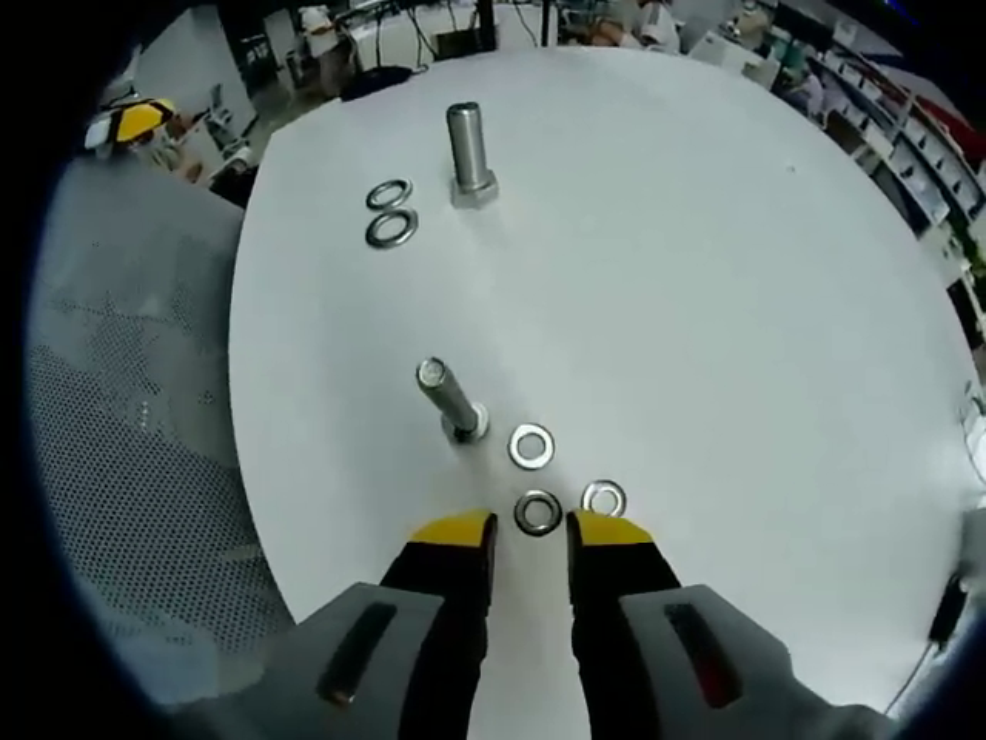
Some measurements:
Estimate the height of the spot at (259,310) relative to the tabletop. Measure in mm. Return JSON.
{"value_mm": 0}
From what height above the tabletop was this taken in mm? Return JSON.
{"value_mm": 135}
